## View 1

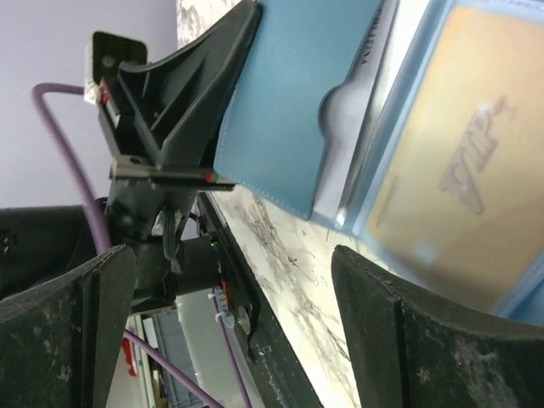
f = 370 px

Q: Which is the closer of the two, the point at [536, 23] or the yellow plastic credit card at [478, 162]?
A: point at [536, 23]
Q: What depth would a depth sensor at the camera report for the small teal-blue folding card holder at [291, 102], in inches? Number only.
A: 6.3
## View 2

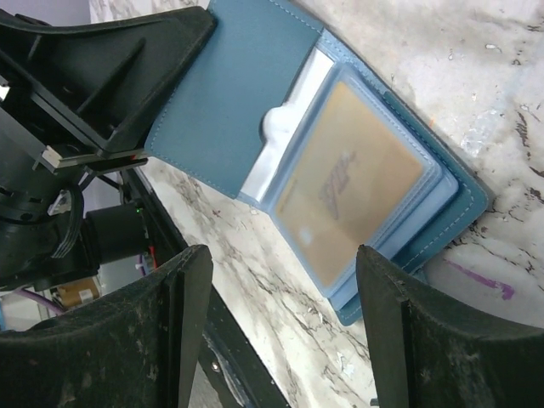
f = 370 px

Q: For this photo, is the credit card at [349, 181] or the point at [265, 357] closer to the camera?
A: credit card at [349, 181]
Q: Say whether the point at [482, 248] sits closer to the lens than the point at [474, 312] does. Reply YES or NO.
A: NO.
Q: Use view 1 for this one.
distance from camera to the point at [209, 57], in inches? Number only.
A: 6.8
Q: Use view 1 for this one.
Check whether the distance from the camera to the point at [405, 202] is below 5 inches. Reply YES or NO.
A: NO.
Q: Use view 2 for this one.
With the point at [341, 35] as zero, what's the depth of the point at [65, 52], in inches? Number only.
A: 1.3
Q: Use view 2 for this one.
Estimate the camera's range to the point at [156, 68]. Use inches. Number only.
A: 7.3
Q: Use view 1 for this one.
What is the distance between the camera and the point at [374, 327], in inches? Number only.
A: 4.0
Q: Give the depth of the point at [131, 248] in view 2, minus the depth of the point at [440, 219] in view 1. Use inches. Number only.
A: 11.3
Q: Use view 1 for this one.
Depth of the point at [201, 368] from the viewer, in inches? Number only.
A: 29.5
